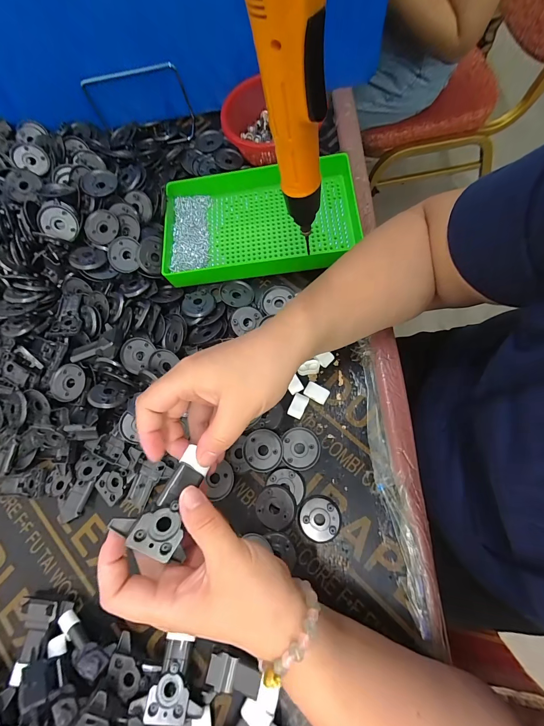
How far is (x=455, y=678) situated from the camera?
0.786 feet

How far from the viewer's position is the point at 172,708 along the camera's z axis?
0.253m

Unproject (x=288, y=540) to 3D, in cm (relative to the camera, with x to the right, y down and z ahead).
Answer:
(1.6, 17.7, 30.7)

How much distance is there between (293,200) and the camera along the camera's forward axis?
0.262 metres

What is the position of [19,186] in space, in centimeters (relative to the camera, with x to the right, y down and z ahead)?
(-32.3, -22.5, 39.2)

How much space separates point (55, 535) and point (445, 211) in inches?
21.22

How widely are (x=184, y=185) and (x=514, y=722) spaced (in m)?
0.622

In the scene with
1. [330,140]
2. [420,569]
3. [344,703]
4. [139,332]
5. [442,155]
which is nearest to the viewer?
[344,703]

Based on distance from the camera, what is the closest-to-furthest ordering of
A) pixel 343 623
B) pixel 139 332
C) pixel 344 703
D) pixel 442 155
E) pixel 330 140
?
pixel 344 703
pixel 343 623
pixel 139 332
pixel 330 140
pixel 442 155

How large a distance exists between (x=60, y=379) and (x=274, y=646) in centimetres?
33.7

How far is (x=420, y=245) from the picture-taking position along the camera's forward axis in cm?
30.2

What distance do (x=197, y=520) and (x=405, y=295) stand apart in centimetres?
26.3

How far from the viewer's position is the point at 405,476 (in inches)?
12.09

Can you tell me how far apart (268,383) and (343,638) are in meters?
0.187

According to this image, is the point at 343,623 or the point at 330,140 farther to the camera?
the point at 330,140

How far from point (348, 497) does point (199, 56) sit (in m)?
0.573

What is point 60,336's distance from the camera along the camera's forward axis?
369 mm

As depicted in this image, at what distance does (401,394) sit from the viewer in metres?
0.331

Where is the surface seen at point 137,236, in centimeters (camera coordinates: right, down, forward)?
(-17.1, -16.0, 39.1)

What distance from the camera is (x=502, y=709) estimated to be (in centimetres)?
23.1

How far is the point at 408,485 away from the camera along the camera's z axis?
1.000ft

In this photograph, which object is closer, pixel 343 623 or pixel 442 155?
pixel 343 623

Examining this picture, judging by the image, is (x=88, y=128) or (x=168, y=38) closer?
(x=168, y=38)
